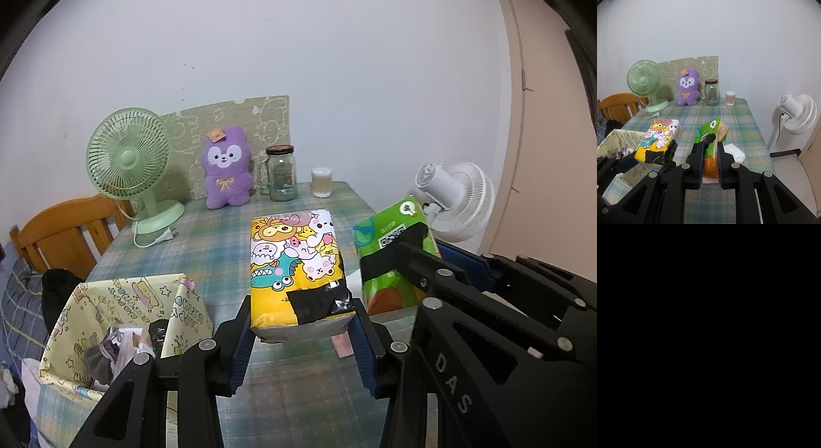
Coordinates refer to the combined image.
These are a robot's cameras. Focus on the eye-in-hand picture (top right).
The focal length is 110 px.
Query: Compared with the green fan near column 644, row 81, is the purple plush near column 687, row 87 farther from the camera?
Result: Yes
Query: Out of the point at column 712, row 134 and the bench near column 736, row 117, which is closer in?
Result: point at column 712, row 134
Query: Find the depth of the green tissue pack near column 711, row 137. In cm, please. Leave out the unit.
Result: 11.4
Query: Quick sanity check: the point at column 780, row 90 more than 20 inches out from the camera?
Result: Yes
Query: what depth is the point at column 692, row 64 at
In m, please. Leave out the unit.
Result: 0.618
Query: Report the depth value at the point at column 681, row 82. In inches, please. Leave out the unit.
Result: 23.8
